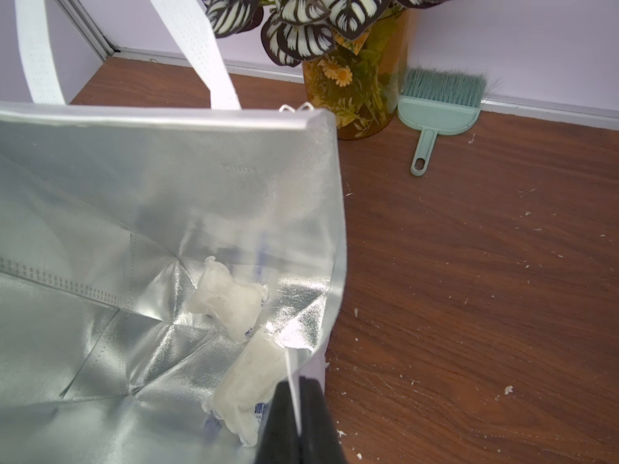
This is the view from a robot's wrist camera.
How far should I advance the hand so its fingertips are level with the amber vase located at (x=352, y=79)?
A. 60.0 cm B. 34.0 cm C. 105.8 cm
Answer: B. 34.0 cm
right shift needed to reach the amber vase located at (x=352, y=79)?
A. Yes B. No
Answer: A. Yes
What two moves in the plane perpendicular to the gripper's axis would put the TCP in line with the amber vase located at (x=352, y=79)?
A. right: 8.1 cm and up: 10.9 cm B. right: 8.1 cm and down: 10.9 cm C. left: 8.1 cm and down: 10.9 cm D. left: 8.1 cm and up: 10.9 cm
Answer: A. right: 8.1 cm and up: 10.9 cm
